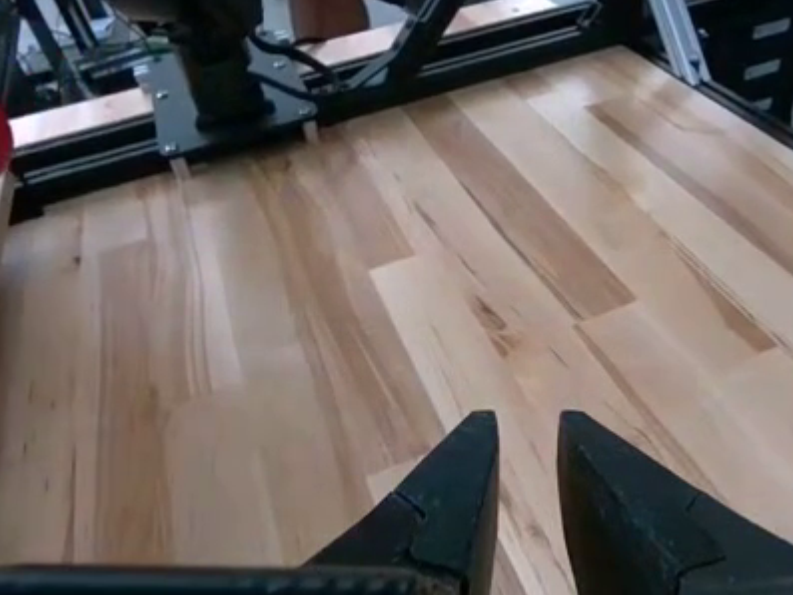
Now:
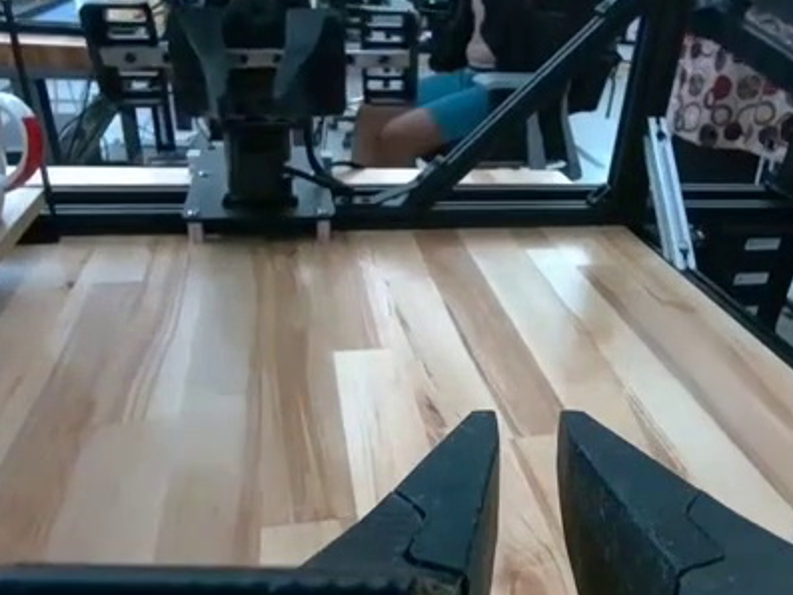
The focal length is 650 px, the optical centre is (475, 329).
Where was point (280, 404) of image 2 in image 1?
[336, 342]
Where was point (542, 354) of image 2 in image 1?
[577, 221]
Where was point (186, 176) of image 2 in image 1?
[144, 101]
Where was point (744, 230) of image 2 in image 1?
[749, 18]
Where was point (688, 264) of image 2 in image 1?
[701, 76]
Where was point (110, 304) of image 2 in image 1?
[126, 273]
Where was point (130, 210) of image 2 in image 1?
[103, 160]
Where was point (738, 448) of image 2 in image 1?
out of view
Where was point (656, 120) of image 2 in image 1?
out of view
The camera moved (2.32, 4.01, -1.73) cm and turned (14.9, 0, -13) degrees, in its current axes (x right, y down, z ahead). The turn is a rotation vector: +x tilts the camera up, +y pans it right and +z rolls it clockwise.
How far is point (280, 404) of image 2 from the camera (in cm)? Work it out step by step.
In image 1: (336, 342)
Lens distortion: small
With the camera's turn undone = (336, 342) rotated by (-14.9, 0, 13) degrees = (312, 481)
Shift in y = 481 - 404 = 77 px
Pixels from centre = 481 - 329 = 152 px
Depth = (focal length * move down - pixels from centre * move ahead) / shift = (650 * 4.01 - 152 * (-1.73)) / 77 = (2606.5 - (-262.96)) / 77 = 2869.46 / 77 = 37.3 cm
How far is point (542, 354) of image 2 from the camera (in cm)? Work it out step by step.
In image 1: (577, 221)
Lens distortion: small
With the camera's turn undone = (577, 221) rotated by (-14.9, 0, 13) degrees = (579, 415)
Shift in y = 415 - 354 = 61 px
Pixels from centre = 415 - 329 = 86 px
Depth = (focal length * move down - pixels from centre * move ahead) / shift = (650 * 4.01 - 86 * (-1.73)) / 61 = (2606.5 - (-148.78)) / 61 = 2755.28 / 61 = 45.2 cm
